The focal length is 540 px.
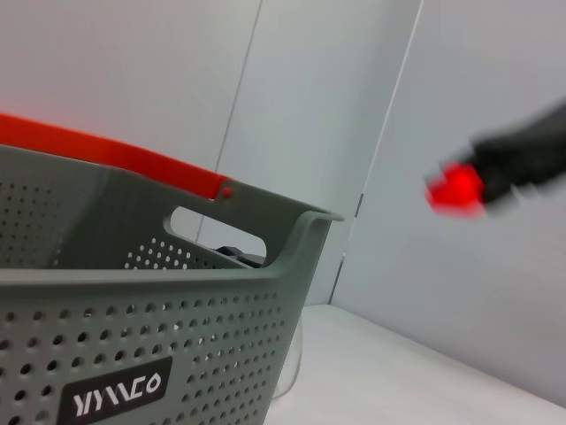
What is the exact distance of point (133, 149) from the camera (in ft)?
1.62

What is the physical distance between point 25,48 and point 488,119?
695mm

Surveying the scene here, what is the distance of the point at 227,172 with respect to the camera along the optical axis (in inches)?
25.65

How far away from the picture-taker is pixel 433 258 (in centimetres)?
89.7

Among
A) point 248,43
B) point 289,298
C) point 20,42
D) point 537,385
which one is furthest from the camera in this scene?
point 537,385

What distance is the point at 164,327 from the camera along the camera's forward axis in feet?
0.81

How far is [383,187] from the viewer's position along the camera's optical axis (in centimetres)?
94.9

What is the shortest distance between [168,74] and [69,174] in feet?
0.48

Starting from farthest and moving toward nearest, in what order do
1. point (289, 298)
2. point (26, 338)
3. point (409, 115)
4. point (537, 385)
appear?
point (409, 115) → point (537, 385) → point (289, 298) → point (26, 338)

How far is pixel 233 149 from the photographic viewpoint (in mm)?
648

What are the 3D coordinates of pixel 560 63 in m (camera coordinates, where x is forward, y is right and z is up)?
(0.822, 0.428, 0.231)

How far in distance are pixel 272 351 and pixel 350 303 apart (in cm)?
64.0

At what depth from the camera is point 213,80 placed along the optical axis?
589 mm

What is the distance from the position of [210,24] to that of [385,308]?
1.886ft

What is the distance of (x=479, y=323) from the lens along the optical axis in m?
0.85

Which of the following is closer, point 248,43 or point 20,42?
point 20,42

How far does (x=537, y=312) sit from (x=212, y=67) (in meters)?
0.60

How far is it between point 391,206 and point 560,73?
326mm

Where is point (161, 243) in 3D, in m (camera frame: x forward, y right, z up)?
(0.478, -0.103, -0.025)

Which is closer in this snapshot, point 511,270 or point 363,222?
point 511,270

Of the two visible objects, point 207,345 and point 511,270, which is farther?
point 511,270

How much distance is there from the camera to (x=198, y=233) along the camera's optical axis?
644 mm

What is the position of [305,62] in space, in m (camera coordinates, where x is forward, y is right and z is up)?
(0.715, 0.037, 0.204)
